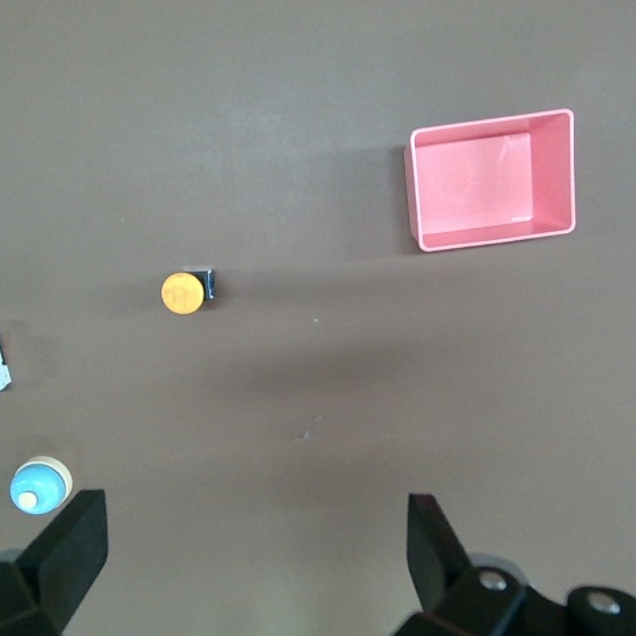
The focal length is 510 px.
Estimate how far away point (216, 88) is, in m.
0.507
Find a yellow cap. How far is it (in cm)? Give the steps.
Location: (182, 292)
Edges: (162, 293), (203, 293)
Apparent span = 203 − 162 = 41 px
Physical span ≈ 3.8 cm
Depth = focal length × physical span / apparent span = 510 × 3.8 / 41 = 47.3 cm
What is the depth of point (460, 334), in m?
0.563
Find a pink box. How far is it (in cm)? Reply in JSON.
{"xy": [488, 179], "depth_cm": 52.5}
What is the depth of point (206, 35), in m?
0.496
